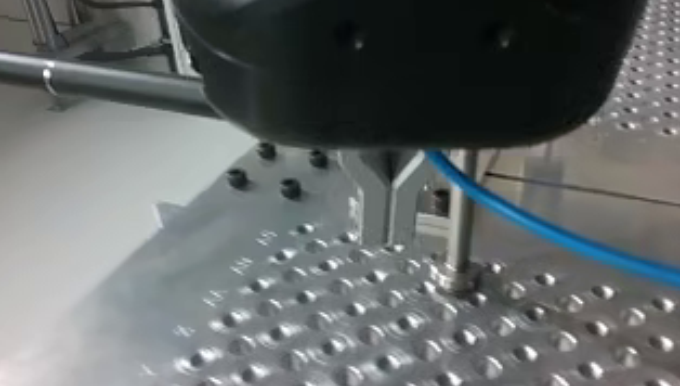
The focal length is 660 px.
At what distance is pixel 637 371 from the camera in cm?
20.9

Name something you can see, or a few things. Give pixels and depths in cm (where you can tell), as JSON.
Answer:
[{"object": "perforated grey metal tabletop", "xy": [304, 345], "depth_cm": 22.5}, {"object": "thin blue cable", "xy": [618, 261]}, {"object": "slim metal post", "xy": [460, 228], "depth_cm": 23.5}]

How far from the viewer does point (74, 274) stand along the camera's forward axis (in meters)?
1.390

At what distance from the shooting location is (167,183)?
65.88 inches

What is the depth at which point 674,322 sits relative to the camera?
22.7 cm

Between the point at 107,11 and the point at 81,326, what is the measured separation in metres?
2.099

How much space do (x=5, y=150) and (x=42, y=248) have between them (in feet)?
1.790

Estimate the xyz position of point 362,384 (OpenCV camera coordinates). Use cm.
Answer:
(0.7, 6.1, 21.0)

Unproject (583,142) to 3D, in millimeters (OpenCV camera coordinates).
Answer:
(125, -26, 338)

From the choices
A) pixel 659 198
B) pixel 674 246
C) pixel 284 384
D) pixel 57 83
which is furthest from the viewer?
pixel 57 83

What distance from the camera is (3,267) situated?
1421 millimetres

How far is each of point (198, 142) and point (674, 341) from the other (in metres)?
1.714

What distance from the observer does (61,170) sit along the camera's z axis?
176.3 cm

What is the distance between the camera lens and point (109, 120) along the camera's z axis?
6.545 ft

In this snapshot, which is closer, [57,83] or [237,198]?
[237,198]

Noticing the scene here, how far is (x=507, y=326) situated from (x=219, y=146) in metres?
1.639

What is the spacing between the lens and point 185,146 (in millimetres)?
1825

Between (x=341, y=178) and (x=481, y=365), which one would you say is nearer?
(x=481, y=365)
